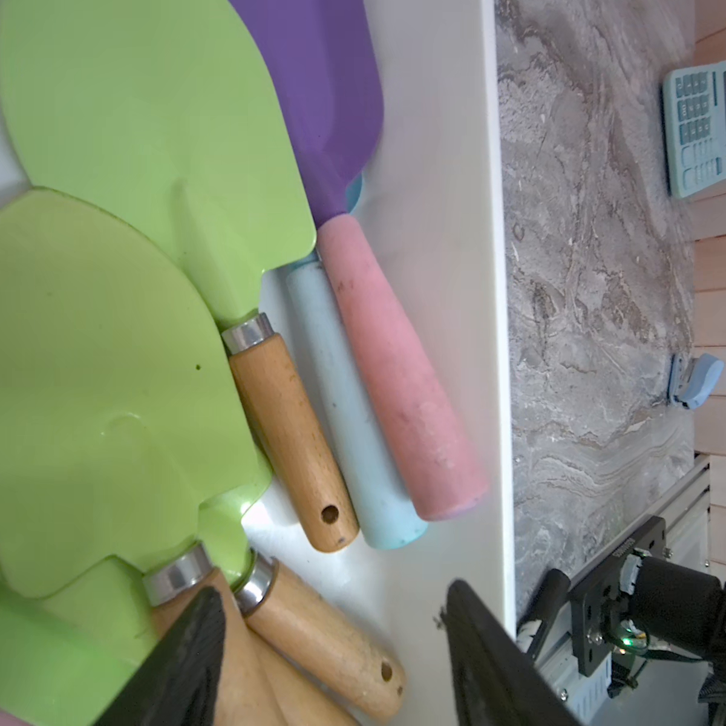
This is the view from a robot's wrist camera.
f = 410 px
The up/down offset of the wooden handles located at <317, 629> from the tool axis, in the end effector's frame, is 2.3 inches down.
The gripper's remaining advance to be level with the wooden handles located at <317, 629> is 1.2 inches.
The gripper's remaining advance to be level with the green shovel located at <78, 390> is 1.3 inches.
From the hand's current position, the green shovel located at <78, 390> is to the left.
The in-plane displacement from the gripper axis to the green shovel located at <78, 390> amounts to 2.7 inches left and 1.3 inches up.
